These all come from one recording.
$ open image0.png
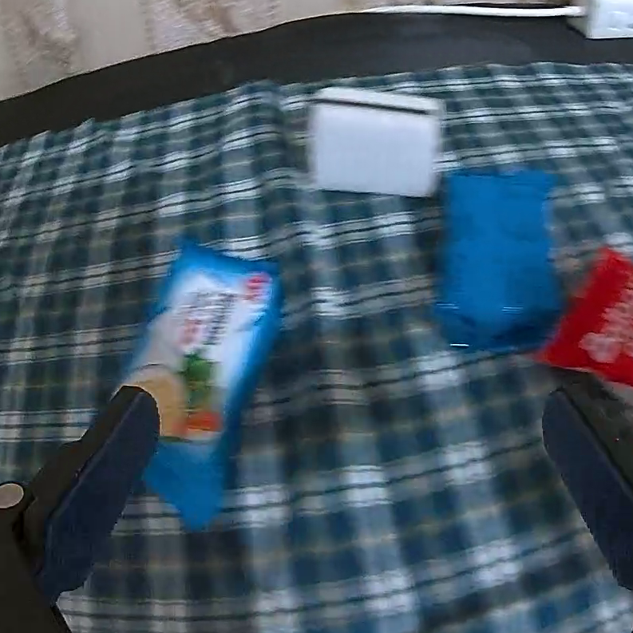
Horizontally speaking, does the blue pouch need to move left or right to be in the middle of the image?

left

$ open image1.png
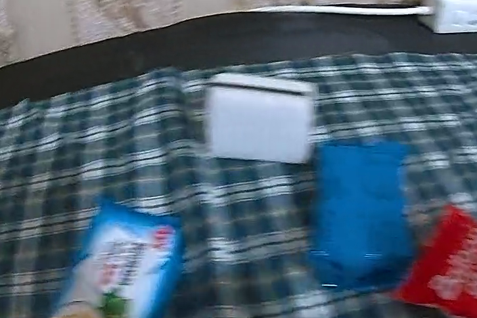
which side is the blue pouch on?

right

